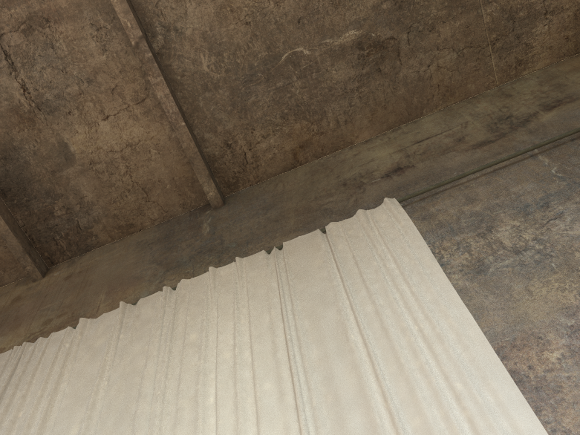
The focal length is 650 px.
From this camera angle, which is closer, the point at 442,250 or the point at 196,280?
the point at 442,250

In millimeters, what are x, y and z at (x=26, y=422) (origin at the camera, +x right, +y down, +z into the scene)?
(-2702, 2093, 6558)

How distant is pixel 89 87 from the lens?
33.0 ft

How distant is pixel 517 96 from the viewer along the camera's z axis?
9.91 metres

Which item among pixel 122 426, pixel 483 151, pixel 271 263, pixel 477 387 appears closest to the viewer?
pixel 477 387

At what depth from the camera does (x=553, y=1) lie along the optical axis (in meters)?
10.2

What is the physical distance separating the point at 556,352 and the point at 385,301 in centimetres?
169

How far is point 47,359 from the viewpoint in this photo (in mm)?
7679

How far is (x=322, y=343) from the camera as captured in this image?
5859 millimetres

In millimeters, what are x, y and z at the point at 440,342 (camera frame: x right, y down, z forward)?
(1241, 1022, 5247)

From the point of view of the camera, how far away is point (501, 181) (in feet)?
25.4

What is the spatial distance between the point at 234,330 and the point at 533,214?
132 inches

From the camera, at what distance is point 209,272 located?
8.07 metres

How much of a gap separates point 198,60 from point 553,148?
518 cm

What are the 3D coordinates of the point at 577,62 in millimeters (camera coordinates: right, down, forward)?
(4375, -2333, 10212)

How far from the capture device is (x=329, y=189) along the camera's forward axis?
9.49 metres

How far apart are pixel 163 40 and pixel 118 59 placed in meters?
0.71

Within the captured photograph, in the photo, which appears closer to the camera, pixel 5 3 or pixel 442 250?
pixel 442 250

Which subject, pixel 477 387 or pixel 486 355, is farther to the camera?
pixel 486 355

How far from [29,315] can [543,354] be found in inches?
293

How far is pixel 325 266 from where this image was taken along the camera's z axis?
717 centimetres

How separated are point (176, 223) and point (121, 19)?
3.04 m

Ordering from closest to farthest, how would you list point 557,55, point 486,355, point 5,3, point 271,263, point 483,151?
point 486,355, point 271,263, point 483,151, point 5,3, point 557,55
